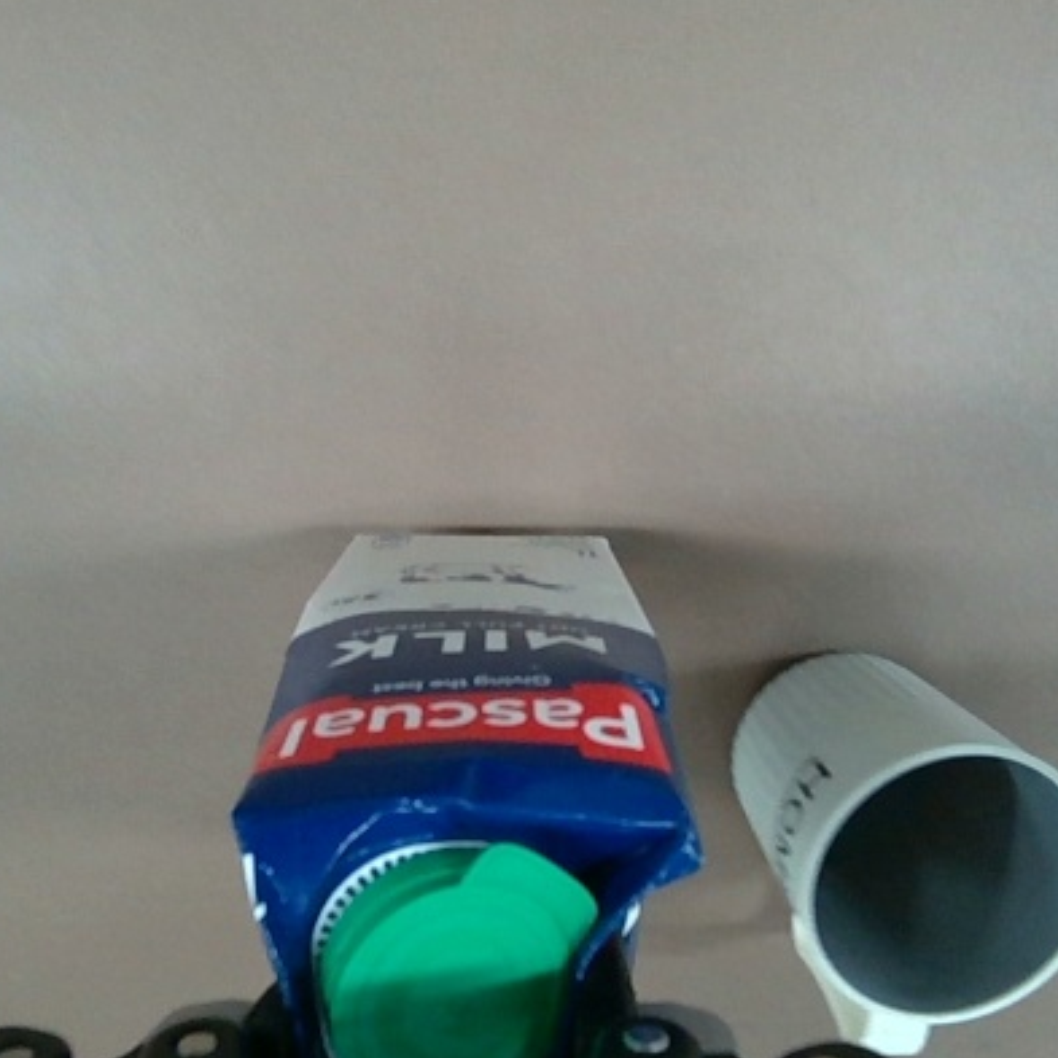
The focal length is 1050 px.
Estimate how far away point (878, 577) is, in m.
0.35
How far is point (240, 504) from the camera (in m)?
0.34
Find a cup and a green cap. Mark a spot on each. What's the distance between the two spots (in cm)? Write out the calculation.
Cup: pixel (838, 749), depth ≈ 29.4 cm
Green cap: pixel (445, 957), depth ≈ 11.5 cm
Offset in the image plane ≈ 9.6 cm
Depth offset = 29.4 - 11.5 = 17.9 cm
Total distance = √(offset in the image plane² + depth offset²) = √(9.6² + 17.9²) = 20.3 cm
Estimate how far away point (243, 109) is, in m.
0.31
